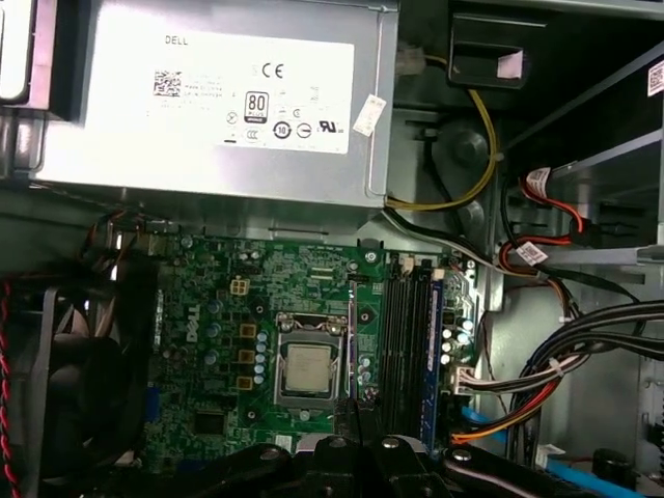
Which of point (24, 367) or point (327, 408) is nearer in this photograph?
point (24, 367)

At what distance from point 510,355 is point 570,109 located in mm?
179

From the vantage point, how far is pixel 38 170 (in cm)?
15.1

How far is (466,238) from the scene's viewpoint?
0.983 ft

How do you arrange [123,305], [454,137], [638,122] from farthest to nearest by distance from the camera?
[454,137], [123,305], [638,122]

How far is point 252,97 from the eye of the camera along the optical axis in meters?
0.15

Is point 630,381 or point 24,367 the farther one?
point 630,381

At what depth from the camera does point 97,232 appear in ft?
0.69

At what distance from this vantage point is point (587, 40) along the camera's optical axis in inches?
6.87

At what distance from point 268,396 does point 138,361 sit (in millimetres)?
96

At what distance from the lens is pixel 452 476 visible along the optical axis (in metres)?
0.10

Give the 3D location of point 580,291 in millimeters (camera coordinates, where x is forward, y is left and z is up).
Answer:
(259, -158, -24)

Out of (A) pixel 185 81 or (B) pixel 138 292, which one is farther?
(B) pixel 138 292

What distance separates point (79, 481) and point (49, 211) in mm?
124

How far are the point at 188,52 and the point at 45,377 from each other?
5.15 inches

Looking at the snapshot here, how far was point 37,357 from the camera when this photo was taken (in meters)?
0.15

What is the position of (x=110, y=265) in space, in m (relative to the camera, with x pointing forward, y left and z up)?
(0.230, 0.125, -0.007)

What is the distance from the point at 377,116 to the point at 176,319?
21.1 centimetres

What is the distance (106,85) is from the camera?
0.500 ft

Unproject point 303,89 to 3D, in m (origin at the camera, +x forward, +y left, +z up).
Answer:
(0.154, 0.011, 0.062)

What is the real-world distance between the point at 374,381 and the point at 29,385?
206mm

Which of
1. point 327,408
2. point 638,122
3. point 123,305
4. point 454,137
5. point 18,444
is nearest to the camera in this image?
point 18,444

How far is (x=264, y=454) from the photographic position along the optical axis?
0.349 ft
